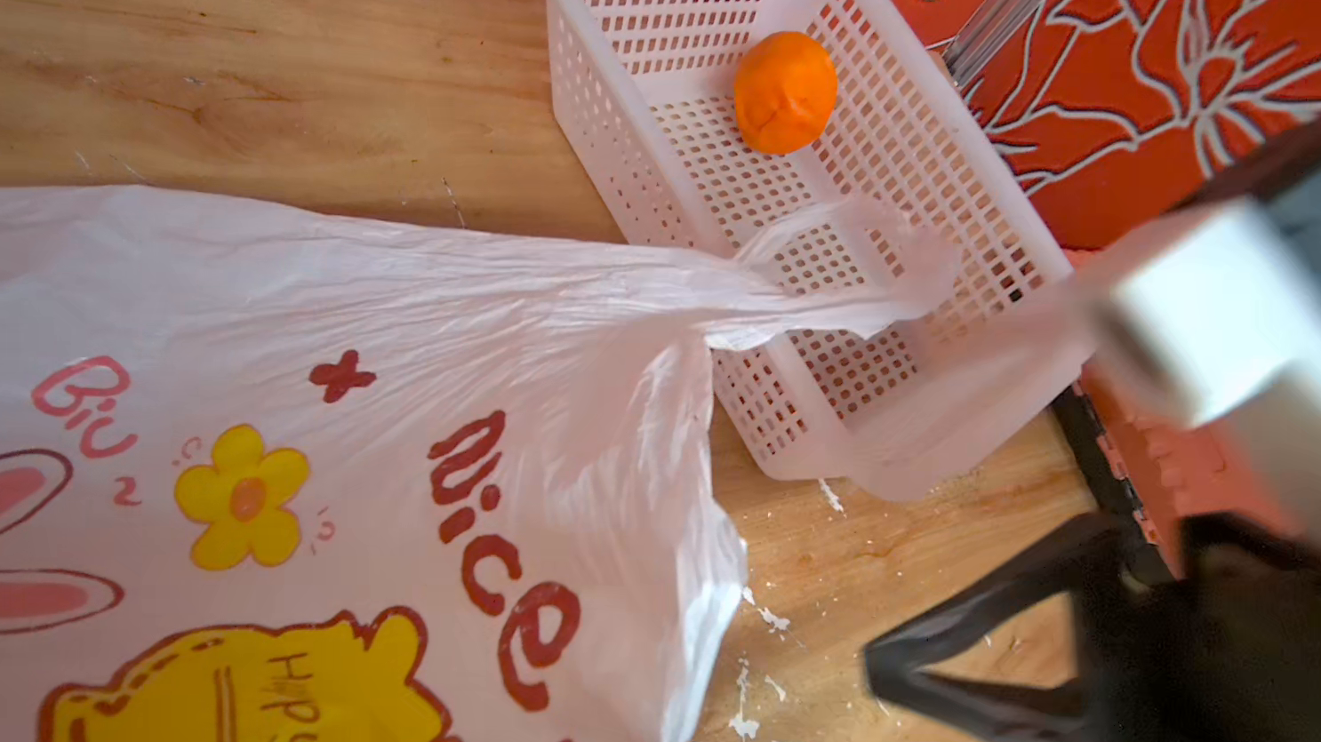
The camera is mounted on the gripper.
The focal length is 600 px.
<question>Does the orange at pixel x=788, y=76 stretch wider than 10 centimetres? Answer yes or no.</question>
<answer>no</answer>
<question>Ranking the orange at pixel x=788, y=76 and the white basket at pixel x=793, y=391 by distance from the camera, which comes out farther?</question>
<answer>orange</answer>
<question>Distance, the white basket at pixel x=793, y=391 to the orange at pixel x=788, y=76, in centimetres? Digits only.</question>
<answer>26.6</answer>
